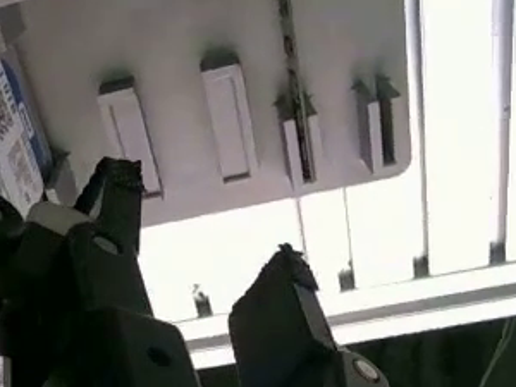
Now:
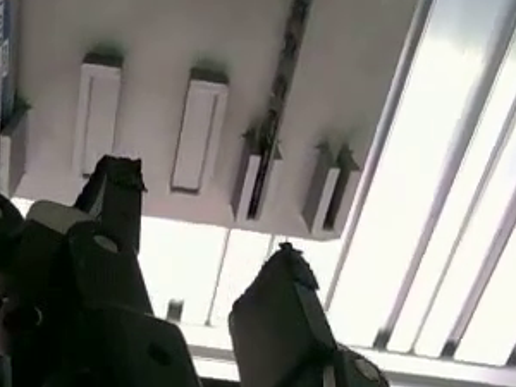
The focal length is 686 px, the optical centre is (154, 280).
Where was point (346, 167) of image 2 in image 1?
[386, 97]
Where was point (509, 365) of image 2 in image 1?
out of view
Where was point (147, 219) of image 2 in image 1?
[214, 215]
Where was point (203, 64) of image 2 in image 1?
[212, 52]
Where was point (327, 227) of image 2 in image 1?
[389, 162]
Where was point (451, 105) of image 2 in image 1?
out of view
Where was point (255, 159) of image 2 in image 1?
[289, 123]
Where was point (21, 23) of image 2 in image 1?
[32, 82]
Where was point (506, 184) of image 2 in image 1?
out of view
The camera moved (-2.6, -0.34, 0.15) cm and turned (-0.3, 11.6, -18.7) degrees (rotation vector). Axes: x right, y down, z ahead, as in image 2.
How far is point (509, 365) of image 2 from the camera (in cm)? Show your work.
Match in image 1: out of view, so can't triangulate
Depth by eye ≈ 39.6 cm
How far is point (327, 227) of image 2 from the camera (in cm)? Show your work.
Match in image 1: (389, 162)
Lens distortion: small
Without the rotation = (389, 162) rotated by (0.3, -11.6, 18.7) degrees = (269, 220)
Disparity in x = 269 - 327 = -58 px
Pixels from centre = 269 - 154 = 115 px
Depth = (focal length × move right - pixels from centre × move ahead) / disparity = (686 × (-2.6) - 115 × 0.15) / (-58) = (-1783.6 - 17.25) / (-58) = -1800.85 / (-58) = 31.0 cm
